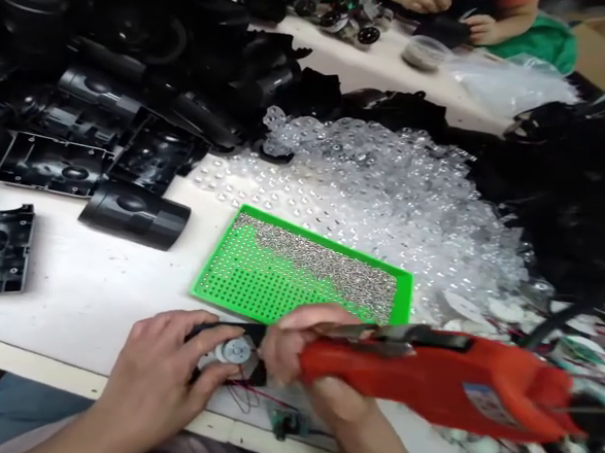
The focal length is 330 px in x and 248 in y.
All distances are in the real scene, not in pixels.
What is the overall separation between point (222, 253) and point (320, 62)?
578mm

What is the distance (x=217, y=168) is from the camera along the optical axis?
43.5 cm

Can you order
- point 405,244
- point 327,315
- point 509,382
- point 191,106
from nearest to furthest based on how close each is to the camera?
point 509,382, point 327,315, point 191,106, point 405,244

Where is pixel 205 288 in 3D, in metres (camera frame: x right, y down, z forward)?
(-0.105, 0.089, 0.362)

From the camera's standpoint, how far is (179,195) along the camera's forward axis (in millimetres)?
390

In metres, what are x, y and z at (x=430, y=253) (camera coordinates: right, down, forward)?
(0.171, 0.046, 0.549)

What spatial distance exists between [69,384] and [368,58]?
3.033ft

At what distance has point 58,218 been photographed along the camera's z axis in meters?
0.305

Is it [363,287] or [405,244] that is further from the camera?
[405,244]

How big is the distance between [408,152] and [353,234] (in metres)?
0.176

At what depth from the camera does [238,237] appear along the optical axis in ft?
1.321

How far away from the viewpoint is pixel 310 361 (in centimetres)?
24.0

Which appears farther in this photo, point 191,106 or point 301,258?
point 301,258

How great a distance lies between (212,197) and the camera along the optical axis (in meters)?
0.413

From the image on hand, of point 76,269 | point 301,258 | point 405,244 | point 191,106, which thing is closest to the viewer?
point 76,269

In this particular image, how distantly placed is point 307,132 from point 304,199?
130mm

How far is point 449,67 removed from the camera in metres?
0.854

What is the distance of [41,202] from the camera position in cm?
29.6

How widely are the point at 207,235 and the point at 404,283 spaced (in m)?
0.261

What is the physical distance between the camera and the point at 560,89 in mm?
945

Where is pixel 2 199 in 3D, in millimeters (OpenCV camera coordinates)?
(-313, -31, 277)

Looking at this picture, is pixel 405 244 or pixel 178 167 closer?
pixel 178 167

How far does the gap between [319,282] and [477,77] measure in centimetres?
81.5
